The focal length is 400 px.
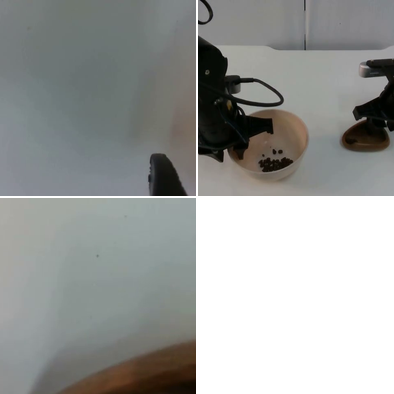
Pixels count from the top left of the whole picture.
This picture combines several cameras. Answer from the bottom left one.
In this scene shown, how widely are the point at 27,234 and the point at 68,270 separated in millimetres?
19

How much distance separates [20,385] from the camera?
0.473 ft

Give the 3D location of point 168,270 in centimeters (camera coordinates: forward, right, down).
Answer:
(13.3, 2.4, -0.9)

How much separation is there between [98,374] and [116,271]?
3.6 centimetres

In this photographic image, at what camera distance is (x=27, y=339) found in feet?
0.471

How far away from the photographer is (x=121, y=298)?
13.7 cm

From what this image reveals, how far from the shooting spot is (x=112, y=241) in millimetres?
137

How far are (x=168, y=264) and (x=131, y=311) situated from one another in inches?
0.79

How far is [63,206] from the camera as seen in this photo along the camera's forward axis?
0.460 ft

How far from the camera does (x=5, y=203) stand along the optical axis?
0.144m

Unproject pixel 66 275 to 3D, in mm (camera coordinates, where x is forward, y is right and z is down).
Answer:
(140, -11, -7)

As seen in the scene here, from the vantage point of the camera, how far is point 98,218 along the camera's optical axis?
13.8cm

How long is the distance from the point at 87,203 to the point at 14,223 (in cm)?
2.6

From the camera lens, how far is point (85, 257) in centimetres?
13.9
